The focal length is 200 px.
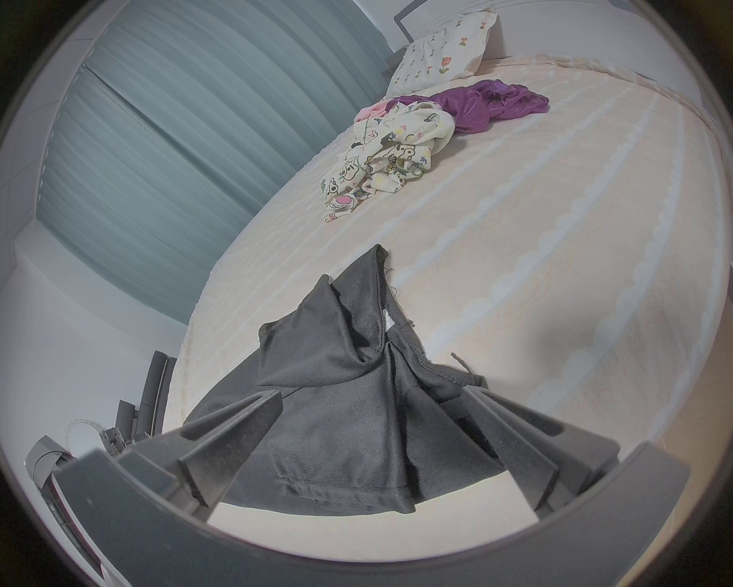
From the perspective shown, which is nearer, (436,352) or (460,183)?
(436,352)

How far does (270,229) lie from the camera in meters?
0.63

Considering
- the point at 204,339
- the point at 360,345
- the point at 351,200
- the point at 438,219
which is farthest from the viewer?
the point at 204,339

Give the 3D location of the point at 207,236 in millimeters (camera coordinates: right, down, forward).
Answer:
(-1364, -493, 1386)

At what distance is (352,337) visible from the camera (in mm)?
180

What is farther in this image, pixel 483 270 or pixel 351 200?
pixel 351 200

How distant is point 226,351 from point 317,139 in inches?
58.78

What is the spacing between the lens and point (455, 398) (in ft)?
0.37

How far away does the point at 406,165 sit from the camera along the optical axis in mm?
253

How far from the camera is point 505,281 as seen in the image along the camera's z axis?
0.438 feet

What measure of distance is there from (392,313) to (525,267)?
0.12 m

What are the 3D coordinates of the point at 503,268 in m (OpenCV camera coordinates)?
(0.110, -0.021, 0.139)

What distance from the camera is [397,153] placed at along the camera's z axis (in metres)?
0.24

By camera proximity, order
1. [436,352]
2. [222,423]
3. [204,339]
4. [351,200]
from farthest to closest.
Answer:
[204,339], [351,200], [436,352], [222,423]

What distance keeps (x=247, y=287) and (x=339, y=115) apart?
1.42m

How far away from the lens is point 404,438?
0.372ft

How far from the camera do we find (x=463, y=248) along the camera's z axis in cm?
17.0

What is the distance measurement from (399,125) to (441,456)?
0.36 meters

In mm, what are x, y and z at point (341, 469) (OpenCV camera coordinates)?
(-18, 130, 118)

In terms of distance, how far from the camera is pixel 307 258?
336 mm

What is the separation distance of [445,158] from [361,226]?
0.17m

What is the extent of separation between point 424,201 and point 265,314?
0.32 meters

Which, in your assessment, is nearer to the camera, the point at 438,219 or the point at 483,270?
the point at 483,270
